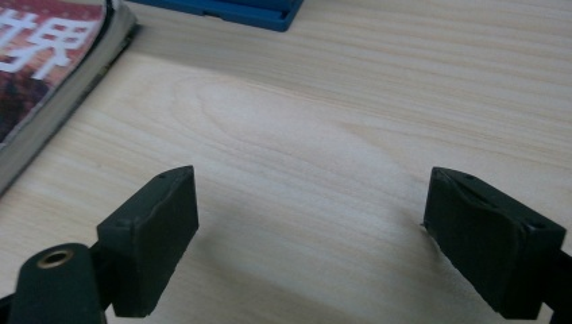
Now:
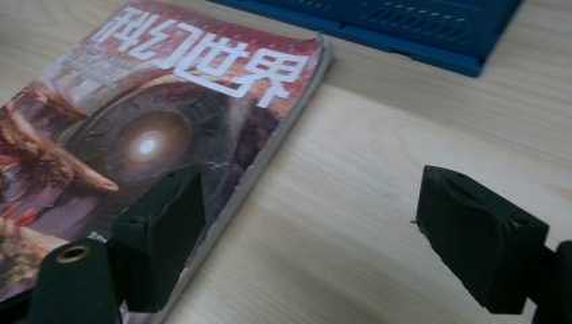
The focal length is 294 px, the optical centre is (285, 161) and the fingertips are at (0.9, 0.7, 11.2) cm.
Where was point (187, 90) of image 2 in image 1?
out of view
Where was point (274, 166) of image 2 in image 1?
[55, 145]
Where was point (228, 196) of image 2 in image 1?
out of view
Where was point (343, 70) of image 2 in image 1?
[152, 37]
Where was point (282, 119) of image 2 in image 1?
[52, 87]
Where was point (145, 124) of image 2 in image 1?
out of view
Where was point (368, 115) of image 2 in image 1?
[171, 78]
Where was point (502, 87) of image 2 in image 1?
[307, 38]
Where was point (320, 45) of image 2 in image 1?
[110, 6]
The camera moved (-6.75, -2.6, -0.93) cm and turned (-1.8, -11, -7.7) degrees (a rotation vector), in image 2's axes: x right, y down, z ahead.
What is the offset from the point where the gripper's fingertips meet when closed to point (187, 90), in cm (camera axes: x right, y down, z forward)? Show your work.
Same point in image 1: out of view, so can't triangulate
Depth ≈ 17.9 cm
Right of the camera = (x − centre x) × depth / focal length = (187 − 285) × 17.9 / 294 = -6.0 cm
Down from the camera = (y − centre y) × depth / focal length = (90 − 161) × 17.9 / 294 = -4.3 cm
From the fingertips = (right, down, depth) − fingertips = (-6.0, -4.3, 17.9) − (0.9, 0.7, 11.2) = (-6.9, -5.0, 6.7) cm
Between the fingers? no
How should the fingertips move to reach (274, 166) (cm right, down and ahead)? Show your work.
Same point in image 1: (55, 145)
Lens distortion: small
With the camera's turn undone = (55, 145) rotated by (1.8, 11, 7.7) degrees = (138, 114)
Disparity in x = 138 − 274 = -136 px
Pixels from centre = 138 − 285 = -147 px
Depth = (focal length × move right − pixels from centre × move ahead) / disparity = (294 × (-6.75) − (-147) × (-0.93)) / (-136) = (-1984.5 − 136.71) / (-136) = -2121.21 / (-136) = 15.6 cm
Right of the camera = (x − centre x) × depth / focal length = (274 − 285) × 15.6 / 294 = -0.6 cm
Down from the camera = (y − centre y) × depth / focal length = (166 − 161) × 15.6 / 294 = 0.3 cm
From the fingertips = (right, down, depth) − fingertips = (-0.6, 0.3, 15.6) − (0.9, 0.7, 11.2) = (-1.5, -0.4, 4.4) cm
Between the fingers? no
